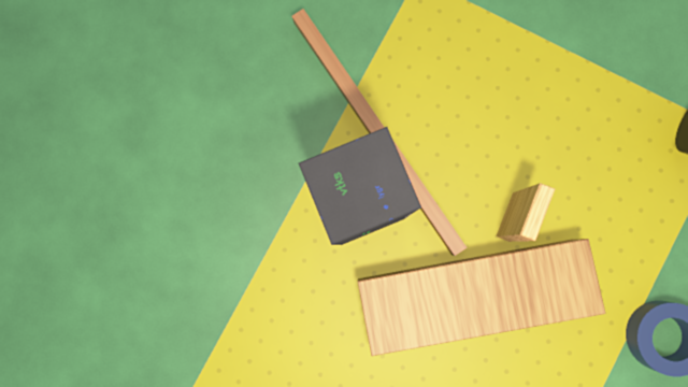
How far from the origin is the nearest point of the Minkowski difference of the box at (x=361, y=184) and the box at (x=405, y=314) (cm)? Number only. 3
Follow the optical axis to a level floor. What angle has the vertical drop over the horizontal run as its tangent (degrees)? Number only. 84
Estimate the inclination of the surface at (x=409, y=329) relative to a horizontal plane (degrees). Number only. 0
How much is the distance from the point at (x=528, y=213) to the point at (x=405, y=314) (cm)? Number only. 11
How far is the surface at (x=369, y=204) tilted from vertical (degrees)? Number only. 90
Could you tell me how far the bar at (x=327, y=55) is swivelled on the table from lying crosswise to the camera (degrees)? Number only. 57
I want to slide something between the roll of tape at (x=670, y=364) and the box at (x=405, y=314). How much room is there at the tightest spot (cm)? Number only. 3
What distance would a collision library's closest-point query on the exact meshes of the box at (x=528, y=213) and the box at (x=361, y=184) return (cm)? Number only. 7
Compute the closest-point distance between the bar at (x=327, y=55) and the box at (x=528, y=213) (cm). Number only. 3
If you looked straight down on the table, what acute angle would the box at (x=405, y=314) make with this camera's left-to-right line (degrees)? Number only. 10
